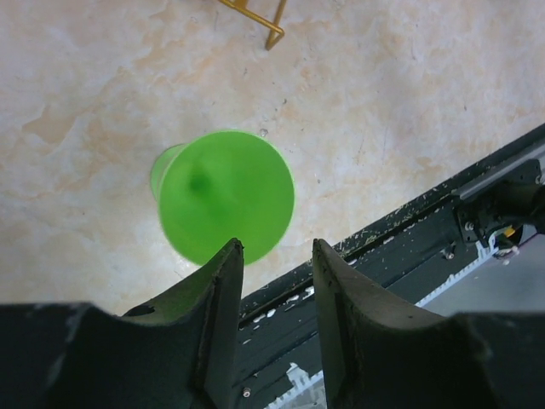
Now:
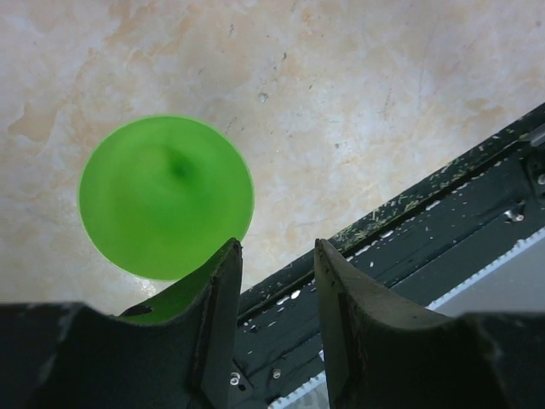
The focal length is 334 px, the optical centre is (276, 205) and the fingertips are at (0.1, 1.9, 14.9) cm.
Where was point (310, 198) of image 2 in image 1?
[293, 224]
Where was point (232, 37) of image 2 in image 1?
[245, 78]
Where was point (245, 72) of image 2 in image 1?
[252, 109]
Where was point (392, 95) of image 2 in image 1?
[363, 145]
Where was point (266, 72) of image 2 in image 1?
[269, 112]
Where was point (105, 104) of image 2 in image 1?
[124, 117]
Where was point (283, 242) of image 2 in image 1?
[265, 262]
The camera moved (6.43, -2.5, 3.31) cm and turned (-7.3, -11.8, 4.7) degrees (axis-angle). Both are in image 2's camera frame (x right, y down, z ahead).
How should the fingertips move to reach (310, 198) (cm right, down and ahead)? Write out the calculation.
In image 1: (293, 224)
Lens distortion: small
With the camera's turn undone = (293, 224) rotated by (7.3, 11.8, -4.7) degrees = (364, 177)
Parallax in x = 364 - 310 = 54 px
Pixels from centre = 364 - 276 = 88 px
Depth = (focal length * move right - pixels from centre * move ahead) / parallax = (334 * 6.43 - 88 * 3.31) / 54 = (2147.62 - 291.28) / 54 = 1856.34 / 54 = 34.4 cm
Right of the camera = (x - centre x) * depth / focal length = (310 - 276) * 34.4 / 334 = 3.5 cm
Down from the camera = (y - centre y) * depth / focal length = (198 - 205) * 34.4 / 334 = -0.7 cm
From the fingertips = (right, down, depth) - fingertips = (3.5, -0.7, 34.4) - (0.1, 1.9, 14.9) = (3.4, -2.6, 19.5) cm
Between the fingers? no
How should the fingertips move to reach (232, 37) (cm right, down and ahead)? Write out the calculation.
In image 1: (245, 78)
Lens distortion: small
With the camera's turn undone = (245, 78) rotated by (7.3, 11.8, -4.7) degrees = (301, 27)
Parallax in x = 301 - 232 = 69 px
Pixels from centre = 301 - 276 = 25 px
Depth = (focal length * move right - pixels from centre * move ahead) / parallax = (334 * 6.43 - 25 * 3.31) / 69 = (2147.62 - 82.75) / 69 = 2064.87 / 69 = 29.9 cm
Right of the camera = (x - centre x) * depth / focal length = (232 - 276) * 29.9 / 334 = -3.9 cm
Down from the camera = (y - centre y) * depth / focal length = (37 - 205) * 29.9 / 334 = -15.0 cm
From the fingertips = (right, down, depth) - fingertips = (-3.9, -15.0, 29.9) - (0.1, 1.9, 14.9) = (-4.0, -16.9, 15.0) cm
Between the fingers? no
